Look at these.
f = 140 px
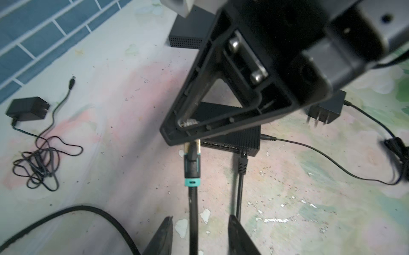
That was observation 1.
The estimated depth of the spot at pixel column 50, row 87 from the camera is 31.9 cm.
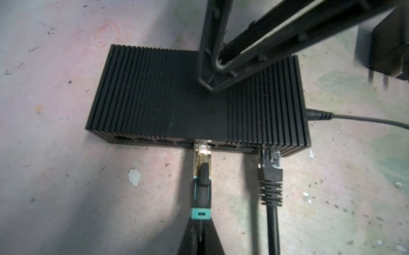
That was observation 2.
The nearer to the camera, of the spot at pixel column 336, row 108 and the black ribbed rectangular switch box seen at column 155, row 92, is the black ribbed rectangular switch box seen at column 155, row 92.
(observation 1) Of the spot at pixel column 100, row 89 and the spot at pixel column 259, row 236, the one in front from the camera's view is the spot at pixel column 259, row 236.
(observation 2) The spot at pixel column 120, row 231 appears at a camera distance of 9.9 cm.
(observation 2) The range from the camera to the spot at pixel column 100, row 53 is 14.3 cm.
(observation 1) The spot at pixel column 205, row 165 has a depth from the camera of 22.5 cm.
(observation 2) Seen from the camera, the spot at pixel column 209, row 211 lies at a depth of 8.3 cm.
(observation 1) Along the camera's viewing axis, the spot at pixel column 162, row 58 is 33.3 cm out.
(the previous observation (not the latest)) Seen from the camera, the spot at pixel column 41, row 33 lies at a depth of 34.0 cm.
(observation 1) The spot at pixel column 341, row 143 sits 22.7 cm from the camera.
